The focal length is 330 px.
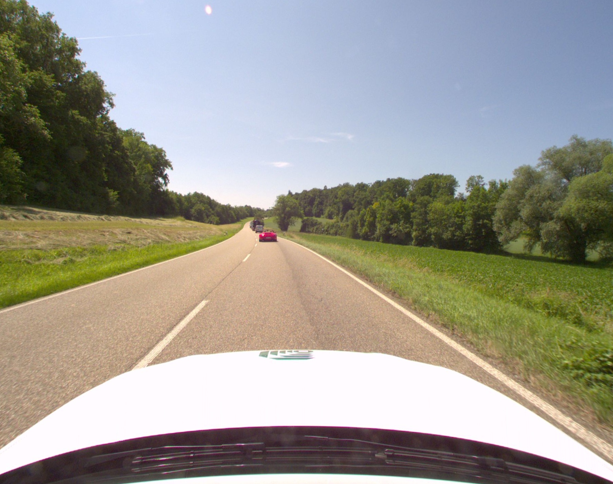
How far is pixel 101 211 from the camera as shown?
44.9 m

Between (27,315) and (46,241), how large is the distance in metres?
9.12

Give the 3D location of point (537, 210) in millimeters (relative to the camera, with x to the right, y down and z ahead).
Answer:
(45282, -6463, 69994)

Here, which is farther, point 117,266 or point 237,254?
point 237,254

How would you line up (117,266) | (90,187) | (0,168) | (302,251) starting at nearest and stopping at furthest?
(117,266), (302,251), (0,168), (90,187)

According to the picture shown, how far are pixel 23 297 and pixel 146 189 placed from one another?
77921 millimetres

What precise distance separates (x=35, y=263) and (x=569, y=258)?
285 ft

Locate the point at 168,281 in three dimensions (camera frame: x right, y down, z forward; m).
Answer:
(-4.04, 1.13, 9.36)

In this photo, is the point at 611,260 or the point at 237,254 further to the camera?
the point at 611,260

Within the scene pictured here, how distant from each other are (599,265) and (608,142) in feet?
78.5

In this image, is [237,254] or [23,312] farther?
[237,254]

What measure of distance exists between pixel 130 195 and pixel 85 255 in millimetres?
54946

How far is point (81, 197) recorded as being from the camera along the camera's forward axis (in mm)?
39090

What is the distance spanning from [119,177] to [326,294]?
6372 cm

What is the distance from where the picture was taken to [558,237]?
65.8m

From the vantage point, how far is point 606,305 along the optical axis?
63.5 ft

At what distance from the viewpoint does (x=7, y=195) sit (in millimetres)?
24055

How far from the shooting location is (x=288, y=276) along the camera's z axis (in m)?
10.2

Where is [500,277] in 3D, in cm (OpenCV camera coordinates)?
(1629, 291, 3016)

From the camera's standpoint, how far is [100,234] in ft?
58.5

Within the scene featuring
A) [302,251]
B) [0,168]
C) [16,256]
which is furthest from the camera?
[0,168]

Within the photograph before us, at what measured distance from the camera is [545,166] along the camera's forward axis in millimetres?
75885

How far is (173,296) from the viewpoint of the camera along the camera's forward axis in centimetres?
735
